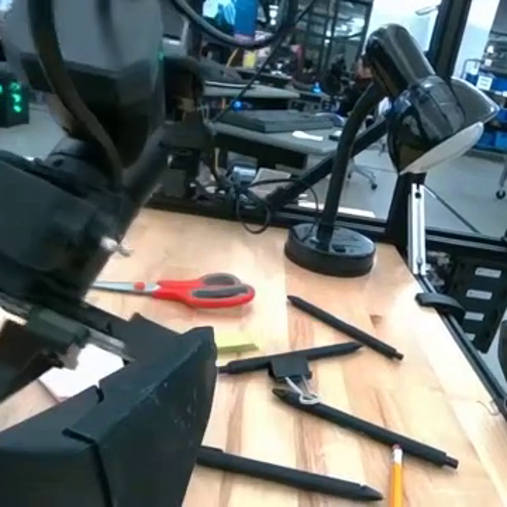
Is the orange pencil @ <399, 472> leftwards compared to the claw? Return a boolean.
false
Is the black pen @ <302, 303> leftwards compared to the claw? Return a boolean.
true
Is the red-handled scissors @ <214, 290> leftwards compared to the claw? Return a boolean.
true
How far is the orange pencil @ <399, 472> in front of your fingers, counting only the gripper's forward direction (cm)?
13.9 centimetres
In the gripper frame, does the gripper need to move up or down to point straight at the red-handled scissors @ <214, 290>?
down
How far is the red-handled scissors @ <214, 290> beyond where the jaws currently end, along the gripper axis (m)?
0.336 metres
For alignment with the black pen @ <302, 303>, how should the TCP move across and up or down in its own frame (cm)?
left 2.4 centimetres, then down 15.9 centimetres
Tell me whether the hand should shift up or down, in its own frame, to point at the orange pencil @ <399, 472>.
down
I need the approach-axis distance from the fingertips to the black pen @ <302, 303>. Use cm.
35.1 centimetres
